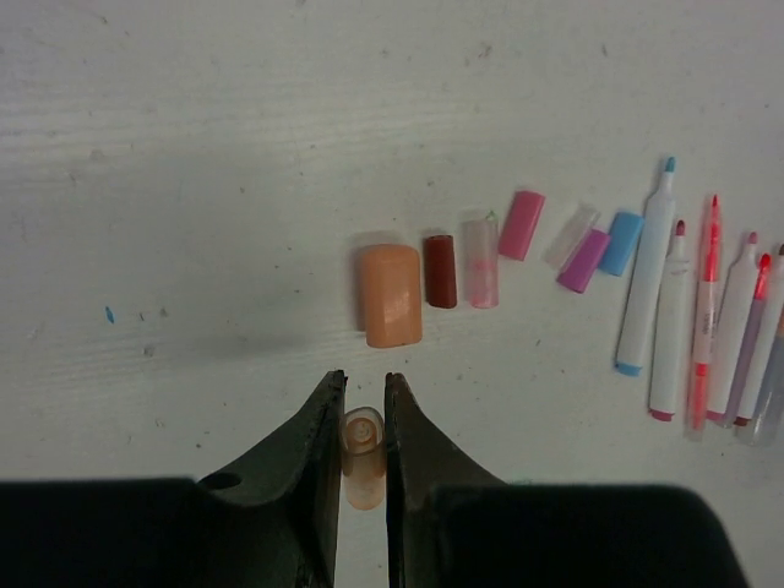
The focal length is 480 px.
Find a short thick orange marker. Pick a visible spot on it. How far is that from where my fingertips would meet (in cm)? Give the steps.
Where the fingertips would meet: pixel (373, 376), depth ≈ 14.8 cm
Short thick orange marker: pixel (390, 266), depth ≈ 18.6 cm
Forward = object depth − fingertip depth = 18.6 − 14.8 = 3.8 cm
Right of the fingertips ≈ 0.4 cm
Down from the fingertips ≈ -3.6 cm
Distance = √(forward² + right² + down²) = √(3.8² + 0.4² + (-3.6)²) = 5.2 cm
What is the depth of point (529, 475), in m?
0.259
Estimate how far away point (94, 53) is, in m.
0.154
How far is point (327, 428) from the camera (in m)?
0.097
